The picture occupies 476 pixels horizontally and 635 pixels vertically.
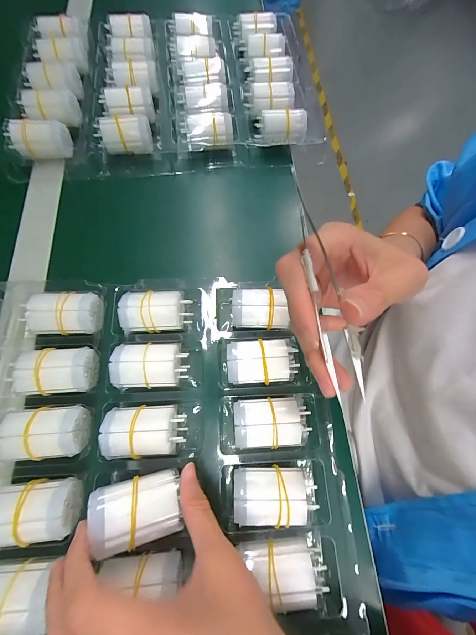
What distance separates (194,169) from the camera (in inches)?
13.78

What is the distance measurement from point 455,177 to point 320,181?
1200 mm

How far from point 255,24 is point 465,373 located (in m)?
0.54

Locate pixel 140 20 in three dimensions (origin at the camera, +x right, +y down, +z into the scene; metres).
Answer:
(-0.137, -0.417, 0.375)

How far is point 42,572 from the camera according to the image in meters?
0.19

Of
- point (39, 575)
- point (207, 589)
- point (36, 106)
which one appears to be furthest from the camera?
point (36, 106)

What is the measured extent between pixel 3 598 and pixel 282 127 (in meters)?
0.51

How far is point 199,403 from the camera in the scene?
0.26 m

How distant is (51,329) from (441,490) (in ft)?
1.09

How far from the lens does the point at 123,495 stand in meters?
0.18

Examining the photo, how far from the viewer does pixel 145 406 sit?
23.3 centimetres

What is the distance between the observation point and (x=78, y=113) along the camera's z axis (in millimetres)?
349

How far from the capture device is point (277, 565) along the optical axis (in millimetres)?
188

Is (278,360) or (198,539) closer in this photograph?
(198,539)

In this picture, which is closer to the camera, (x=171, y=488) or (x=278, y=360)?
(x=171, y=488)

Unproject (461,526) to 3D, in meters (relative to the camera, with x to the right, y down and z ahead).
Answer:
(0.136, 0.128, 0.163)

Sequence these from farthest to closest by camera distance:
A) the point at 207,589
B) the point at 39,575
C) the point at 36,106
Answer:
the point at 36,106, the point at 39,575, the point at 207,589

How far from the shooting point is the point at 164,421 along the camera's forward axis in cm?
22.0

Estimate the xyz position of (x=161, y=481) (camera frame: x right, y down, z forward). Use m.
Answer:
(-0.054, 0.117, 0.190)

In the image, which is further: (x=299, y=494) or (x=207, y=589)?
(x=299, y=494)

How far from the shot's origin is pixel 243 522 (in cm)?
20.3

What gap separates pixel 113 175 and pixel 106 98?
9.4 centimetres

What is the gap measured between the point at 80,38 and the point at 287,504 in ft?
2.03
